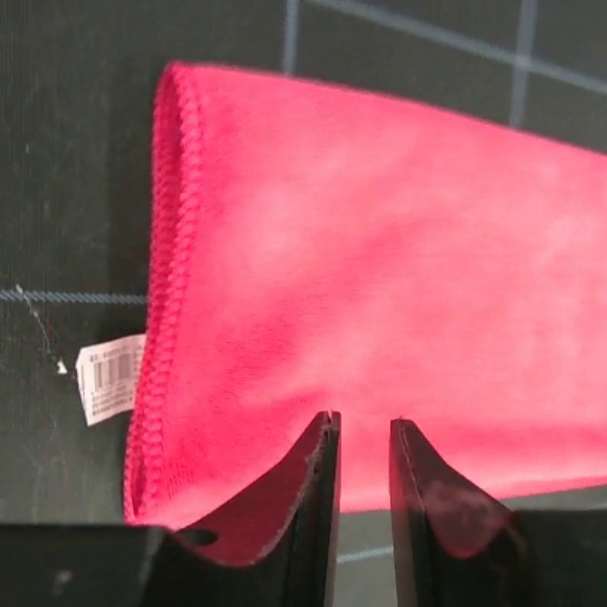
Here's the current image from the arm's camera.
Q1. What is the fingertip distance to the white label, in centimetres?
A1. ~9.0 cm

Q2. How far apart sideways are the gripper tips and the towel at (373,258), and in what direction, in centimetres?
A2. right by 0.3 cm

Q3. Determine if the end effector, advanced 5.5 cm along its pointing direction, would still be short of the towel.
A3. yes

